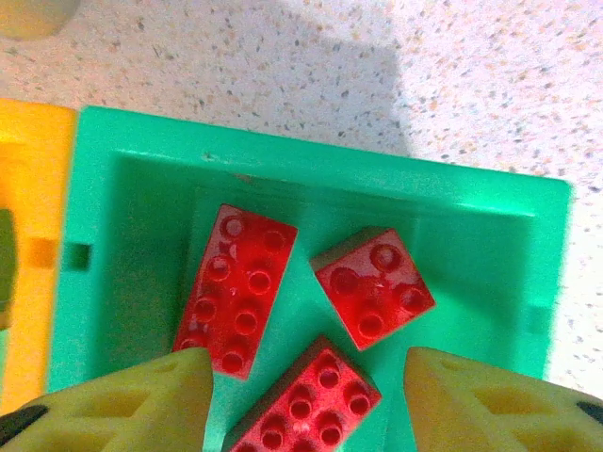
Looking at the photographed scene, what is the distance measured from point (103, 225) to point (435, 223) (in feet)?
0.375

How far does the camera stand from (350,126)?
0.166 meters

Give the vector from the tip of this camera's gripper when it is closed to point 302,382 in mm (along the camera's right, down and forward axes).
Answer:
(-1, 25, 50)

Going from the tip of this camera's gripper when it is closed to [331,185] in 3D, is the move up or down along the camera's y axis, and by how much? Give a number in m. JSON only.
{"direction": "up", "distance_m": 0.045}

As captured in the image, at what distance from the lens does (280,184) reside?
3.95 inches

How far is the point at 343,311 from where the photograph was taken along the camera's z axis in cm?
12.4

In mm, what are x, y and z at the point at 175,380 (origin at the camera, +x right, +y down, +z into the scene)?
(-25, 30, 72)

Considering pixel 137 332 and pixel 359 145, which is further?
pixel 359 145

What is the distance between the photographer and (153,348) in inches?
5.05

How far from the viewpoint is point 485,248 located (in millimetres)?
107

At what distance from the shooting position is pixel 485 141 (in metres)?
0.168

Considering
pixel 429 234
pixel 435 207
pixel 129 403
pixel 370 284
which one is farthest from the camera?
pixel 429 234

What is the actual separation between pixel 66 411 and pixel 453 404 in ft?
0.220

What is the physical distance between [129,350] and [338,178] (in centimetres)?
7.8

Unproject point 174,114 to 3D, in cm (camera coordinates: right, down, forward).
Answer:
(-5.7, -5.1, 16.3)

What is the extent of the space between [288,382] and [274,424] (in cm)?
1.6

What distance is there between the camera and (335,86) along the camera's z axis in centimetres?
16.5

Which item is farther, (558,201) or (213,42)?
(213,42)

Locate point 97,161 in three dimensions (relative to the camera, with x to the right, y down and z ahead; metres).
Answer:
(-0.047, -0.016, 0.084)

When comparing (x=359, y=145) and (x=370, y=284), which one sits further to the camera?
(x=359, y=145)

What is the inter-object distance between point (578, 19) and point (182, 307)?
0.221 meters

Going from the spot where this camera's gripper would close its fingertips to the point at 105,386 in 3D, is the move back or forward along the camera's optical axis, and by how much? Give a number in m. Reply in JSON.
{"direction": "back", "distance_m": 0.023}

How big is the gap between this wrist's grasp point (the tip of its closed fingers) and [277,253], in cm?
5.3

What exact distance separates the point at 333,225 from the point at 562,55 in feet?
0.435

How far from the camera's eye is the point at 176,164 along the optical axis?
0.290 ft

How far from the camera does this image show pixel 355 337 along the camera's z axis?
125 millimetres

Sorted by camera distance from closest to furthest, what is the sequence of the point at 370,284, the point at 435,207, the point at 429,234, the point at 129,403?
the point at 129,403 → the point at 435,207 → the point at 370,284 → the point at 429,234
